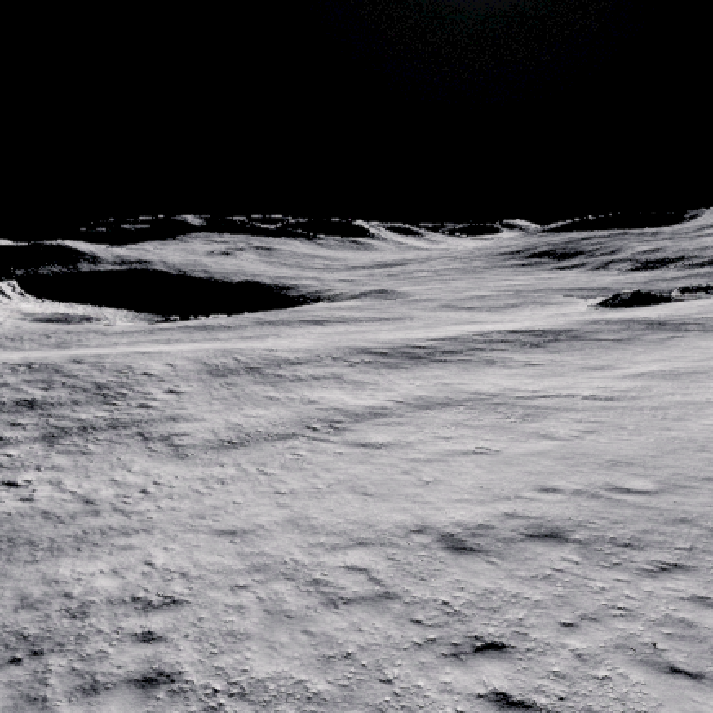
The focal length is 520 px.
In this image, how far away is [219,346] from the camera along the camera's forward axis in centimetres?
4985

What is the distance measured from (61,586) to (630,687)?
10.6 m

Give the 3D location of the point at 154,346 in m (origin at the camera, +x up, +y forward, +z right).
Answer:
(0.86, 55.88, -22.44)

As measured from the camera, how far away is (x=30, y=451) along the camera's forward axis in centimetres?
2034

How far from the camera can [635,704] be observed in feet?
21.5

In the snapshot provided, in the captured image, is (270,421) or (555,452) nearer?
(555,452)

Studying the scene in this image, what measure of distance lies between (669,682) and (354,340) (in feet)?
139

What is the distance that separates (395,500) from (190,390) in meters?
20.0

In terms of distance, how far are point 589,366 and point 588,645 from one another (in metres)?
27.4

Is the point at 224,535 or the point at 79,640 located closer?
the point at 79,640

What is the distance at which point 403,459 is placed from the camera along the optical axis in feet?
56.6

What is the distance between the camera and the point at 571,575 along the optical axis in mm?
9558

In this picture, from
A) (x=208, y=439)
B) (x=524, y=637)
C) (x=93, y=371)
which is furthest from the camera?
(x=93, y=371)

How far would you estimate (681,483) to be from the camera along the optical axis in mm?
13358

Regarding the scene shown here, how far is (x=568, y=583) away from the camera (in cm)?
930

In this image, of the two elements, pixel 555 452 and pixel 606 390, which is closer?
pixel 555 452

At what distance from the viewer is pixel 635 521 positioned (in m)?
11.5

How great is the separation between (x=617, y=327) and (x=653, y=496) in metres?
36.2

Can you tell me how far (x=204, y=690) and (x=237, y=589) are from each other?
9.01ft

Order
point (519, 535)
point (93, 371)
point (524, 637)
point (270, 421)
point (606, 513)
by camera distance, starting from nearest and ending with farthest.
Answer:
point (524, 637)
point (519, 535)
point (606, 513)
point (270, 421)
point (93, 371)

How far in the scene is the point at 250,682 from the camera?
7.17 m

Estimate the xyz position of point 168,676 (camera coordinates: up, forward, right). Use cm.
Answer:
(-500, 738, -292)

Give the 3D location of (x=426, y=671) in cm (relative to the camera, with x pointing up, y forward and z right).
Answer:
(-458, 726, 100)
